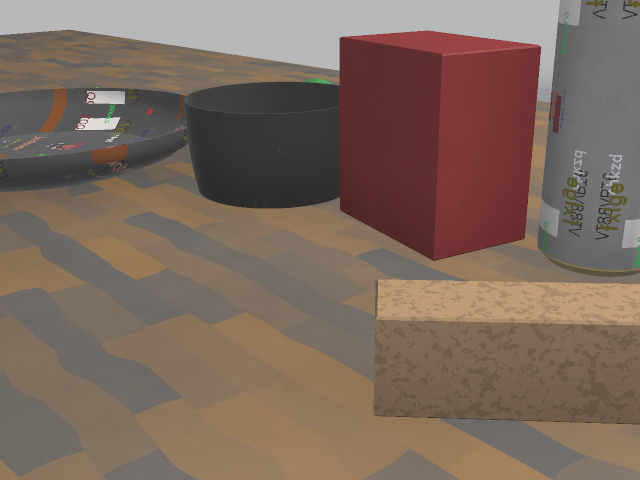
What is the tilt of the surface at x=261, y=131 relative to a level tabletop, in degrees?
88°

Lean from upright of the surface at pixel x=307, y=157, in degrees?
5°

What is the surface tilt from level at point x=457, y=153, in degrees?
90°

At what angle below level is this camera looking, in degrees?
21°

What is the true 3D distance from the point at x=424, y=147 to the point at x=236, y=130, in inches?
5 inches

